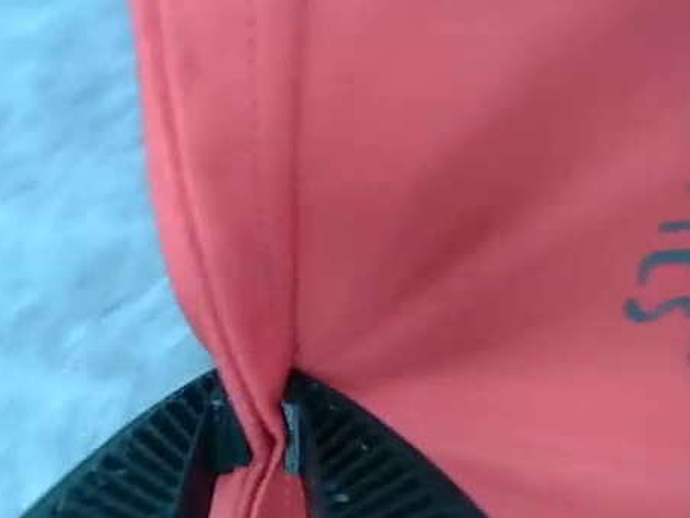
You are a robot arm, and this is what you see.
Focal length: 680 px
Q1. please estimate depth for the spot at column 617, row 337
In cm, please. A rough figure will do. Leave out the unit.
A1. 13

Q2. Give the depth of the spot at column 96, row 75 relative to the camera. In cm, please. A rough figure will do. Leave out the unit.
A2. 10

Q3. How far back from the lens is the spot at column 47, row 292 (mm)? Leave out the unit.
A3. 115

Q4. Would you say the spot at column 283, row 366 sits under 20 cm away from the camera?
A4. Yes.

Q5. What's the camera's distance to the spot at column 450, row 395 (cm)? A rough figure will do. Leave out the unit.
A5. 13

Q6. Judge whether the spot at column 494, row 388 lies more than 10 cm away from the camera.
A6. Yes.

